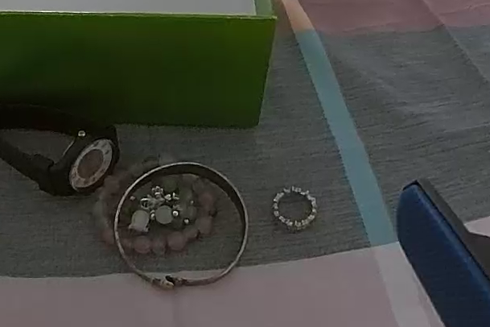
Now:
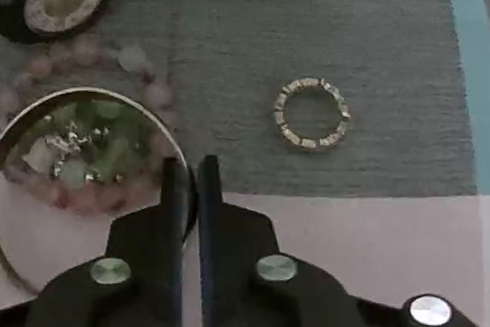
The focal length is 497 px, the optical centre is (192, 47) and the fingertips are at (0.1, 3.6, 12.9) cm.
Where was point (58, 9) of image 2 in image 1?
[85, 172]
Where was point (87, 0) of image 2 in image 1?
[102, 165]
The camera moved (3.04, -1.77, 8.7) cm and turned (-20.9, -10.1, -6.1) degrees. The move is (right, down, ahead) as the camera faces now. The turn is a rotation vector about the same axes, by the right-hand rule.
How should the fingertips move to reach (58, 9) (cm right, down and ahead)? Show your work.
Same point in image 1: (85, 172)
Lens distortion: small
Corrected for the turn = (85, 172) rotated by (20.9, 10.1, 6.1) degrees = (174, -20)
Shift in x = 174 - 58 = 116 px
Pixels from centre = 174 - 192 = -18 px
Depth = (focal length * move right - pixels from centre * move ahead) / shift = (497 * 3.04 - (-18) * 8.7) / 116 = (1510.88 - (-156.6)) / 116 = 1667.48 / 116 = 14.4 cm
Right of the camera = (x - centre x) * depth / focal length = (58 - 192) * 14.4 / 497 = -3.9 cm
Down from the camera = (y - centre y) * depth / focal length = (9 - 47) * 14.4 / 497 = -1.1 cm
From the fingertips = (right, down, depth) - fingertips = (-3.9, -1.1, 14.4) - (0.1, 3.6, 12.9) = (-4.0, -4.7, 1.5) cm
If I closed now, would that point be between the fingertips? no
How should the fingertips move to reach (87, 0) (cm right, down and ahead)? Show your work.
Same point in image 1: (102, 165)
Lens distortion: small
Corrected for the turn = (102, 165) rotated by (20.9, 10.1, 6.1) degrees = (190, -25)
Shift in x = 190 - 87 = 103 px
Pixels from centre = 190 - 192 = -2 px
Depth = (focal length * move right - pixels from centre * move ahead) / shift = (497 * 3.04 - (-2) * 8.7) / 103 = (1510.88 - (-17.4)) / 103 = 1528.28 / 103 = 14.8 cm
Right of the camera = (x - centre x) * depth / focal length = (87 - 192) * 14.8 / 497 = -3.1 cm
Down from the camera = (y - centre y) * depth / focal length = (0 - 47) * 14.8 / 497 = -1.4 cm
From the fingertips = (right, down, depth) - fingertips = (-3.1, -1.4, 14.8) - (0.1, 3.6, 12.9) = (-3.2, -5.0, 1.9) cm
If I closed now, would that point be between the fingertips? no
